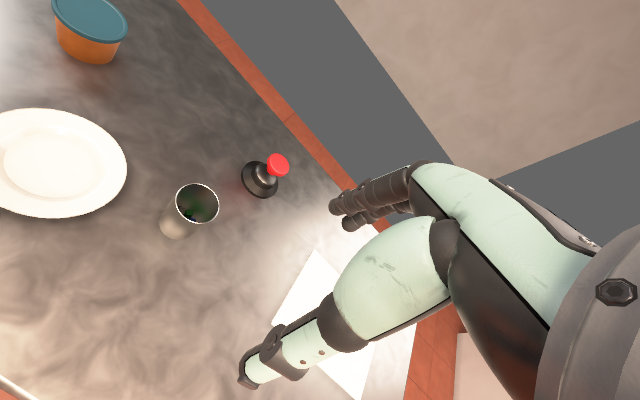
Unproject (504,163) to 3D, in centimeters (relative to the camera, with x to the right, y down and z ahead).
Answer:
(252.4, -49.9, 404.8)

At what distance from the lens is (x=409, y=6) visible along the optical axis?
3435 mm

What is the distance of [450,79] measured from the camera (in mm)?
3709

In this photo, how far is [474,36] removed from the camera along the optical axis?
3.361m

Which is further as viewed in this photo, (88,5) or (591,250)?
(88,5)

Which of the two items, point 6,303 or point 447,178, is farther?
point 6,303

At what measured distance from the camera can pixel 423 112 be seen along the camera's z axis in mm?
4073

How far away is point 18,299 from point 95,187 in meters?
0.174

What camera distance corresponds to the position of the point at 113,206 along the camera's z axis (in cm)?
48.2

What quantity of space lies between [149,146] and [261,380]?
0.567m

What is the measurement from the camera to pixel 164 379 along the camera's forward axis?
44.0 cm

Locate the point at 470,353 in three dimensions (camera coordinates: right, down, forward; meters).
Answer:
(1.228, 1.253, 2.415)

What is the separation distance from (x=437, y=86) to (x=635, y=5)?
1.807 metres

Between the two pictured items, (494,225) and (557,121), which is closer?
(494,225)

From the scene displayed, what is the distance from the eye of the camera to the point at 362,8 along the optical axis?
11.915ft

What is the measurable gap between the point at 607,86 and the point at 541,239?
450.9 centimetres

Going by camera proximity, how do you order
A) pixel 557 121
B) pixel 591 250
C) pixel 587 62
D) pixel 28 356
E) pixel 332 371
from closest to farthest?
pixel 591 250 < pixel 28 356 < pixel 332 371 < pixel 587 62 < pixel 557 121

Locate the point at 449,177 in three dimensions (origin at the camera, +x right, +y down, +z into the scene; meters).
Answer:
(0.040, -0.007, 0.092)

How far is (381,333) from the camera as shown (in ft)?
0.269

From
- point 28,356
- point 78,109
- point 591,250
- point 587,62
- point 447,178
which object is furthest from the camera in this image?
point 587,62

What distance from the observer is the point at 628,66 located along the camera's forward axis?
3011 millimetres

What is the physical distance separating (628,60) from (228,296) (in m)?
4.385

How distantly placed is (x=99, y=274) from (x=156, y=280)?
3.05 inches
